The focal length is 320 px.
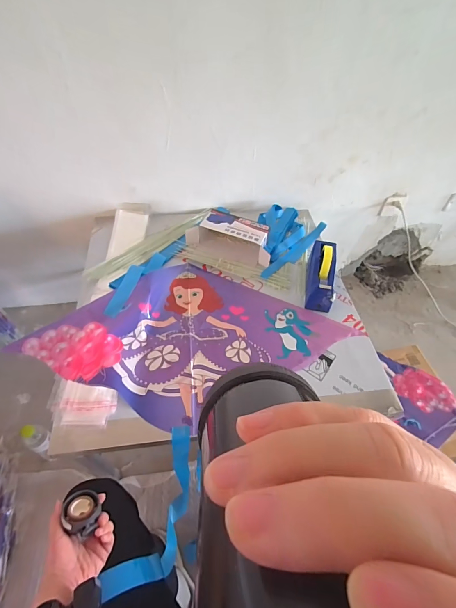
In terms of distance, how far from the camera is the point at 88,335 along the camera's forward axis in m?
0.802

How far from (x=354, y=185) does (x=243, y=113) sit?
1.616 feet

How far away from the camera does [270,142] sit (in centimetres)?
103.3

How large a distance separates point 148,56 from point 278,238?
0.613 m

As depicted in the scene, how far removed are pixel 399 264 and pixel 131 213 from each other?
130.0cm

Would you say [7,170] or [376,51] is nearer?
[376,51]

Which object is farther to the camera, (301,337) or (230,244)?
(230,244)

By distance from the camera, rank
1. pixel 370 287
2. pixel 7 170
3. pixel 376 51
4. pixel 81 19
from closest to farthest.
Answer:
1. pixel 81 19
2. pixel 376 51
3. pixel 7 170
4. pixel 370 287

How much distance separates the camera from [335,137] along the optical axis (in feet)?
3.396

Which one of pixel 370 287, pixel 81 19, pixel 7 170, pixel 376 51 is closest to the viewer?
pixel 81 19

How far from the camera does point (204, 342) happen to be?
0.831 m

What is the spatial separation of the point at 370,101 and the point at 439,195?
21.90 inches

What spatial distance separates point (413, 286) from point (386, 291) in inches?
5.53

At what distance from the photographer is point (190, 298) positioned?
0.918 metres

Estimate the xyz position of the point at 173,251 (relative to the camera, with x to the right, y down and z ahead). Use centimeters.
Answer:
(-17.2, -16.6, 101.6)

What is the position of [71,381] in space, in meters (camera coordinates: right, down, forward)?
(-0.356, 0.177, 0.731)

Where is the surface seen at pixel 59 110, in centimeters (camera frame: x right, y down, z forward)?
(-47.7, -55.0, 90.8)

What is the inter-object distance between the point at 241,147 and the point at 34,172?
0.667 meters

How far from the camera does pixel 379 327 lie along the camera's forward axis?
1.410m

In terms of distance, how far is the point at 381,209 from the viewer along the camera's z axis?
1.292 meters

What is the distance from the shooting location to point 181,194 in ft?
3.624

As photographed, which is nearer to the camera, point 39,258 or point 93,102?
point 93,102

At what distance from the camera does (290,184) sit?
1.151 meters
